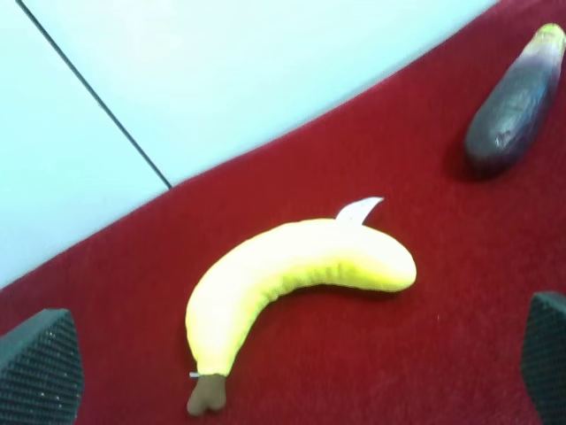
Tell me how much farther the gripper must advance to line up with the yellow plush banana.
Answer: 0.227 metres
